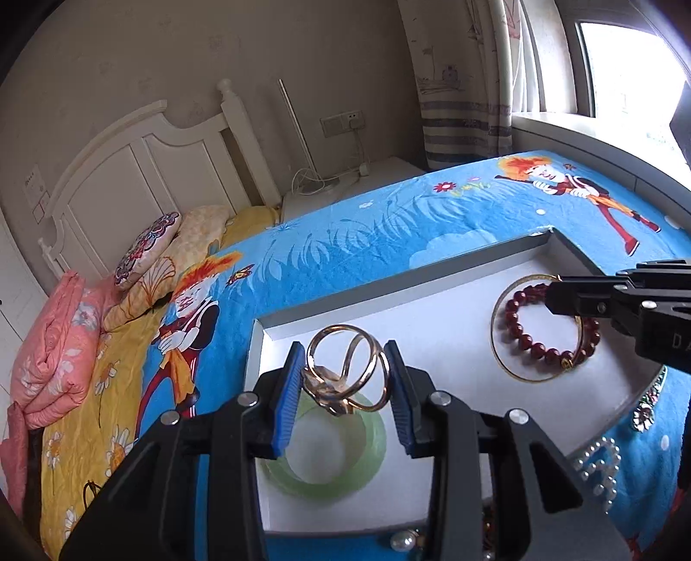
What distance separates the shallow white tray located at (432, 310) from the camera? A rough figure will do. approx. 21 centimetres
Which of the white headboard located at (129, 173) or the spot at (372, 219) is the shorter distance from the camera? the spot at (372, 219)
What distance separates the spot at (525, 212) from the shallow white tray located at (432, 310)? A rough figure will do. approx. 21 centimetres
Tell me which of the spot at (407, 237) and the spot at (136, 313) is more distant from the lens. the spot at (136, 313)
